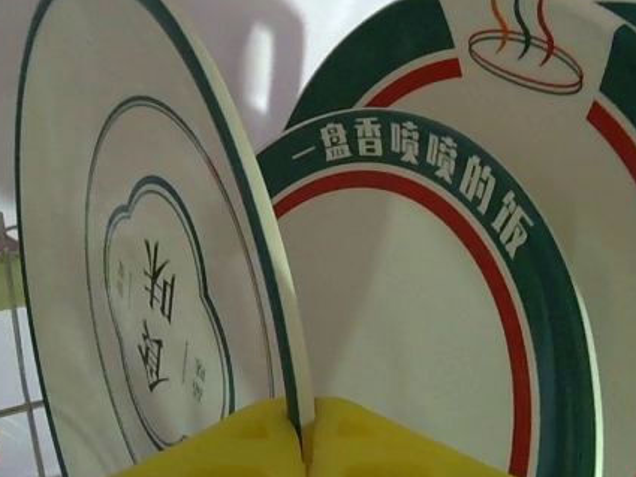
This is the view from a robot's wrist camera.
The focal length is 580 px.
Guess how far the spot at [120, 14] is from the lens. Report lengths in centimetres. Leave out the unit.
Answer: 12.0
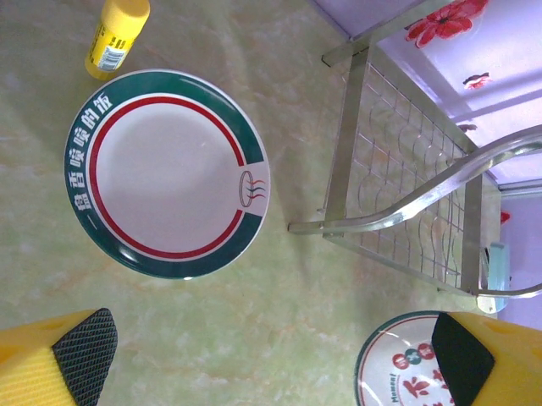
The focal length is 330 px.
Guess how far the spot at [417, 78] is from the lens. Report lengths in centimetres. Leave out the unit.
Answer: 62.3
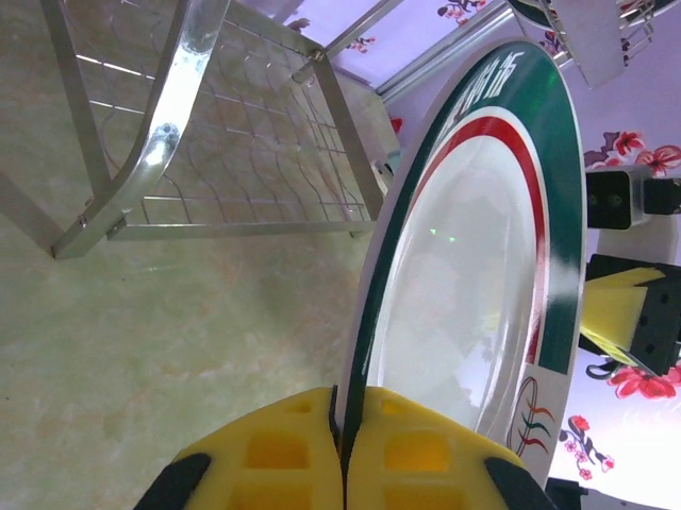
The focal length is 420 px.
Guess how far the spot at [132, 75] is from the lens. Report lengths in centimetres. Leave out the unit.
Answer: 41.4
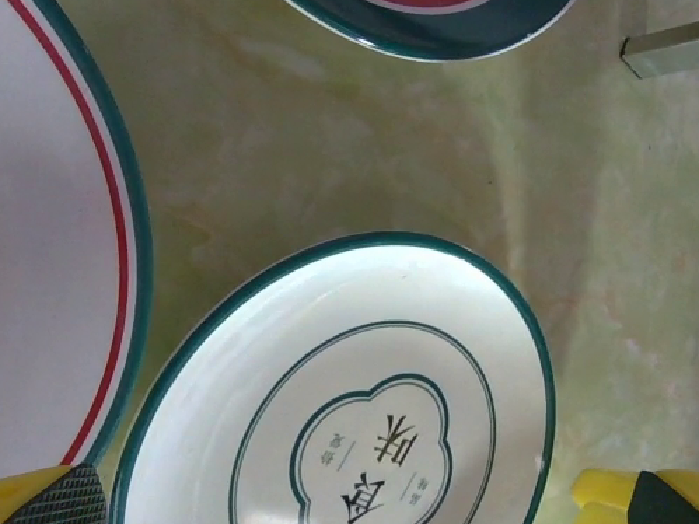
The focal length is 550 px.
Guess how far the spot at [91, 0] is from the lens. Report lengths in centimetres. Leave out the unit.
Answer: 15.1
